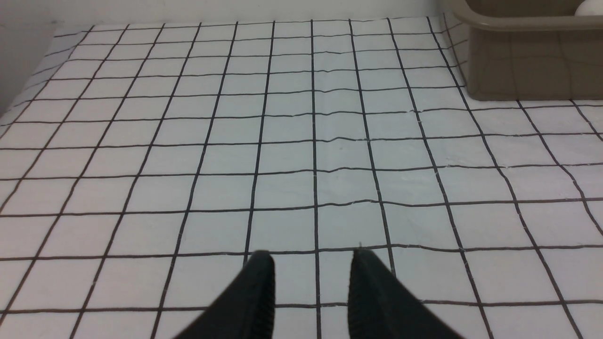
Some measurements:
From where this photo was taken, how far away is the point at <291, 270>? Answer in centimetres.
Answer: 27.8
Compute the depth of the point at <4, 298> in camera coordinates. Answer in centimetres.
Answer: 27.3
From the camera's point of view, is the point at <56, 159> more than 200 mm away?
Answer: Yes.
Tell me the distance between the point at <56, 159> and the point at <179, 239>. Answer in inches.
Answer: 6.2
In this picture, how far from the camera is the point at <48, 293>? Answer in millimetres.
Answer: 275
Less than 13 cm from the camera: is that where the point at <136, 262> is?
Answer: No.
